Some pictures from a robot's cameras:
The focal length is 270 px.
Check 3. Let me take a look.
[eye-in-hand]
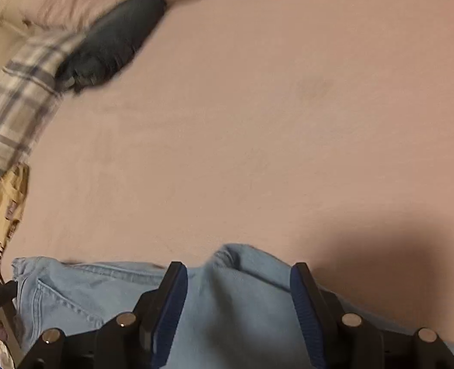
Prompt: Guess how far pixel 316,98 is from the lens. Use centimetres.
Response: 17.8cm

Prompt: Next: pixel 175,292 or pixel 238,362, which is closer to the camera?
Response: pixel 175,292

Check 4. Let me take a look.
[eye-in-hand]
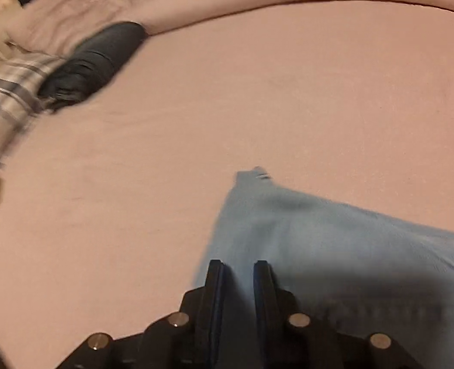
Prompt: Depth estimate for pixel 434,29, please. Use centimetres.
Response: 23.9cm

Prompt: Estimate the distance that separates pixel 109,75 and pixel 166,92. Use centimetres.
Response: 23.8cm

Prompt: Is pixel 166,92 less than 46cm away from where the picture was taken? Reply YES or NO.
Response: YES

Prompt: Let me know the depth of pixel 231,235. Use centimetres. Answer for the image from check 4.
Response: 15.5cm

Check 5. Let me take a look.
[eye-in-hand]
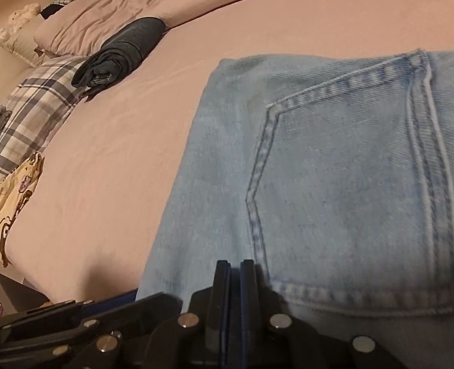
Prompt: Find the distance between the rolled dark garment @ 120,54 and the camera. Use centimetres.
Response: 51.1cm

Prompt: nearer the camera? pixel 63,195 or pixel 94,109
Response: pixel 63,195

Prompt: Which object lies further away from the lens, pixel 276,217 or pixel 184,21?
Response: pixel 184,21

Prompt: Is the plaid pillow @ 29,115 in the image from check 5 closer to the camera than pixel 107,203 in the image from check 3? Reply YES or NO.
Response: NO

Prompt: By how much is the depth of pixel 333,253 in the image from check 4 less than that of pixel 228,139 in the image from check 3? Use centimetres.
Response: 7.5cm

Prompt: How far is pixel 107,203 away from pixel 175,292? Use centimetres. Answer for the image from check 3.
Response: 18.2cm

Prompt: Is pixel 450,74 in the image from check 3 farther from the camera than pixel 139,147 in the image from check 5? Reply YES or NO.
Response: NO

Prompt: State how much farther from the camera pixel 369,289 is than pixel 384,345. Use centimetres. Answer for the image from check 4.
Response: 5.0cm

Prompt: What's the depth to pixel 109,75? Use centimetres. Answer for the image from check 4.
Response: 46.6cm

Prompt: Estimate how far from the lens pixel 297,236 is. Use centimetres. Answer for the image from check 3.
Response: 14.1cm

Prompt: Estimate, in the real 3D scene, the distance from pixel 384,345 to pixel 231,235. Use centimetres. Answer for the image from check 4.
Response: 10.8cm

